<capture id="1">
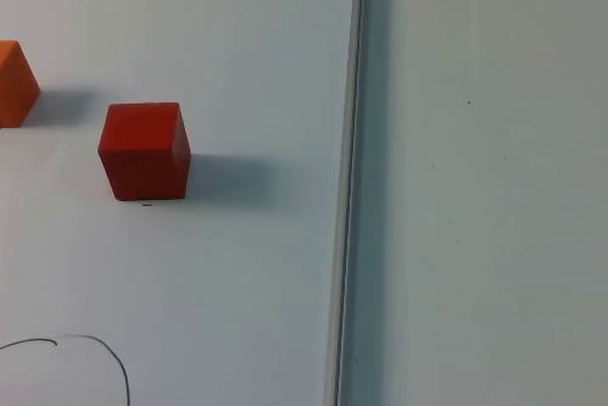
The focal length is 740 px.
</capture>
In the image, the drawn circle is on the left.
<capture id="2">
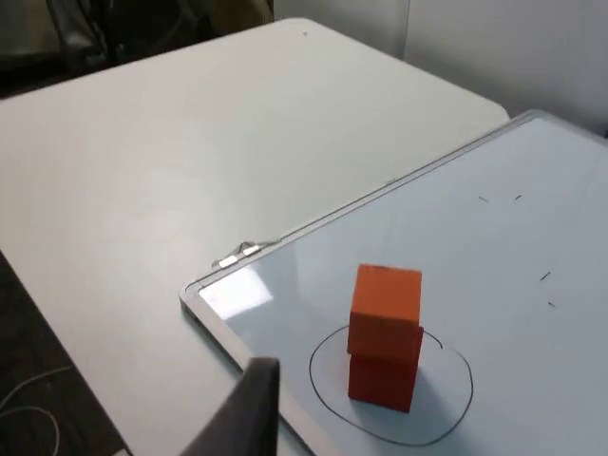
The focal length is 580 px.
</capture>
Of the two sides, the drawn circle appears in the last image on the right.
